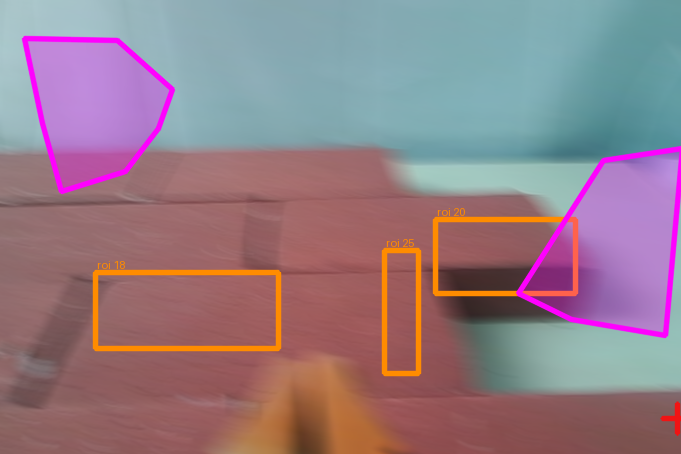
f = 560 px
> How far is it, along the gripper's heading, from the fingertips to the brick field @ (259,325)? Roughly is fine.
21cm
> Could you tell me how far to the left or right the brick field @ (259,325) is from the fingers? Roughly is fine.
Left 3cm
